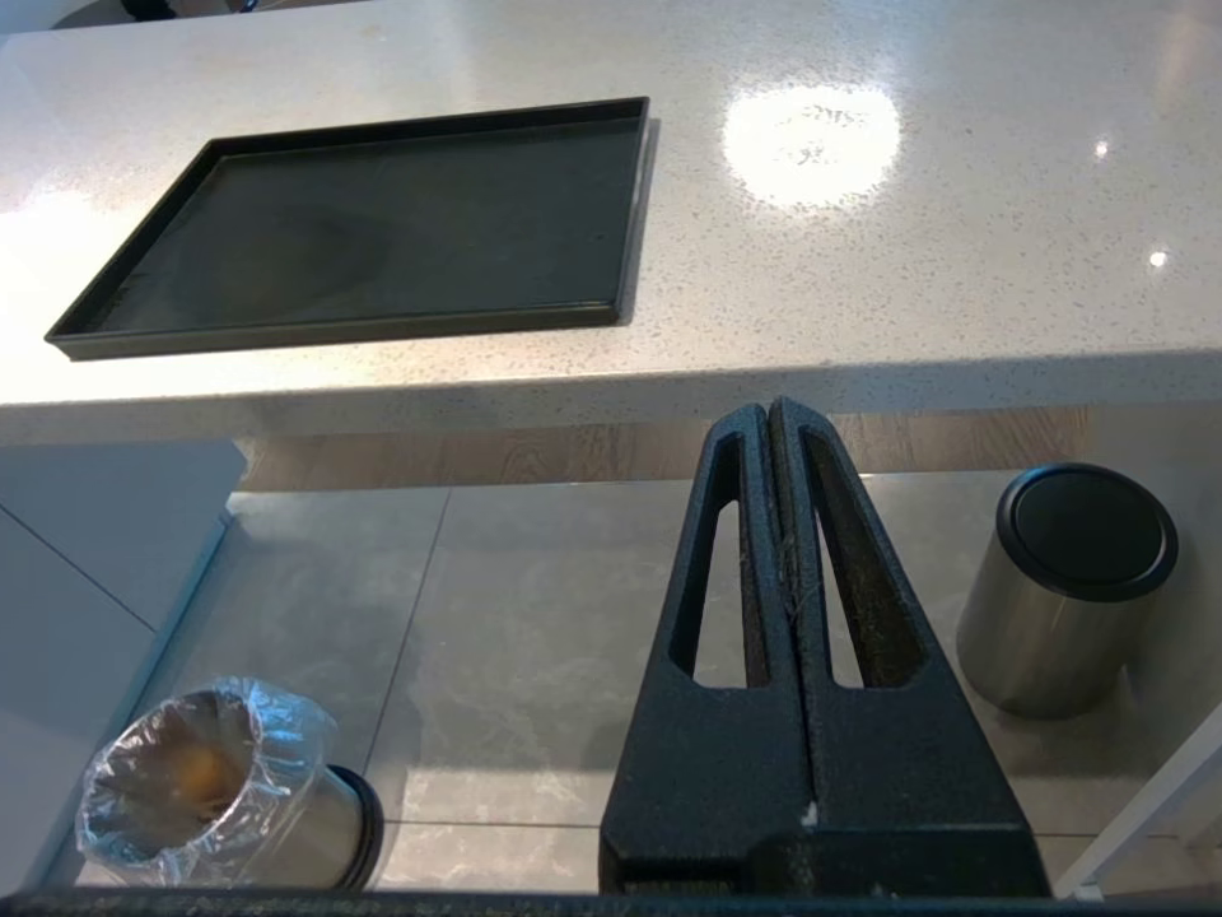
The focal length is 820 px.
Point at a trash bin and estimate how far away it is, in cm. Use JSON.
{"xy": [1076, 568], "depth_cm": 92.8}
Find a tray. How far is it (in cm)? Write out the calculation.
Position in the image: (420, 227)
Endpoints: (116, 251), (637, 209)
Apparent size = √((637 - 116)² + (251 - 209)²) = 523 px
Real size ≈ 36.1 cm
Distance from the camera = focal length · real size / apparent size = 820 · 36.1 / 523 = 56.6 cm
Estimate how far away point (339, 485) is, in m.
1.511
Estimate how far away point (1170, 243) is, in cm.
46.3
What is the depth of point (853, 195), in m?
0.529
